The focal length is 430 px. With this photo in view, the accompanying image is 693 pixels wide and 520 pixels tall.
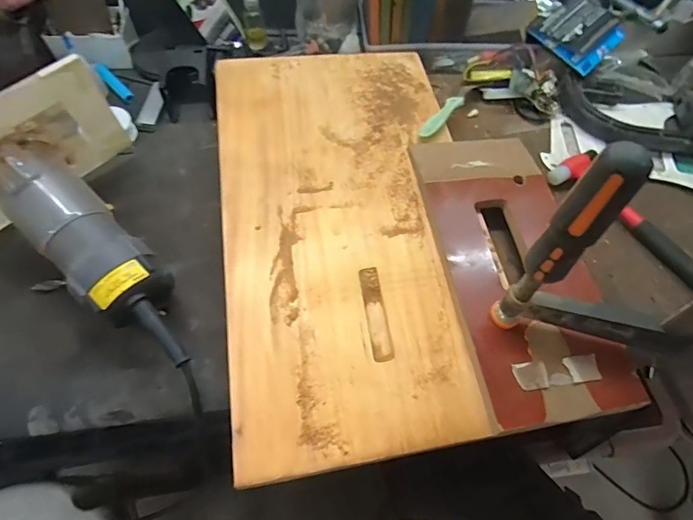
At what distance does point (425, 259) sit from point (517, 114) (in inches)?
12.40

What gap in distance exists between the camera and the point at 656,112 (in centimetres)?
63.3

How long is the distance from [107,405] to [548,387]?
40.4 centimetres

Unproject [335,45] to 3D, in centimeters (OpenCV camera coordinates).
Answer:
(-1.5, -32.5, 64.8)

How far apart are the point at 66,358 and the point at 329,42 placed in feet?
1.76

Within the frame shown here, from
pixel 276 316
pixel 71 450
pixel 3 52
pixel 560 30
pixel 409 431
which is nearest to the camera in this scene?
pixel 409 431

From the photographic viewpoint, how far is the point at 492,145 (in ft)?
1.75

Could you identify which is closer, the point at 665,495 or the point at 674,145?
the point at 674,145

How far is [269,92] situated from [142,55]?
0.753 feet

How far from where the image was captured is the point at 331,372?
389mm

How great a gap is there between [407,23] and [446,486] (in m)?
0.64

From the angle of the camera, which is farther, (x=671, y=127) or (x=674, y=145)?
(x=671, y=127)

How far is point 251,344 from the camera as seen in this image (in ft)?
1.31

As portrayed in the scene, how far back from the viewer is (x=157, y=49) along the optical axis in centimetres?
64.8

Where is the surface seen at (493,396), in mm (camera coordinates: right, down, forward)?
(131, 122, 373)

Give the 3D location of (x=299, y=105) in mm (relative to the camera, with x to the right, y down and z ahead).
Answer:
(-59, -200, 557)

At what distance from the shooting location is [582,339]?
1.288 feet

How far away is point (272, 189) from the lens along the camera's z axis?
1.606ft

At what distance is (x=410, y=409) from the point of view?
375 mm

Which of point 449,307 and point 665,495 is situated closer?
point 449,307

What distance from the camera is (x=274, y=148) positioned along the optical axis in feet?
1.71

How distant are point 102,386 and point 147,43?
0.50 meters

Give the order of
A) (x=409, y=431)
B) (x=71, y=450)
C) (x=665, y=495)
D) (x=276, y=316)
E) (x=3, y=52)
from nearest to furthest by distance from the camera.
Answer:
(x=409, y=431)
(x=276, y=316)
(x=3, y=52)
(x=71, y=450)
(x=665, y=495)
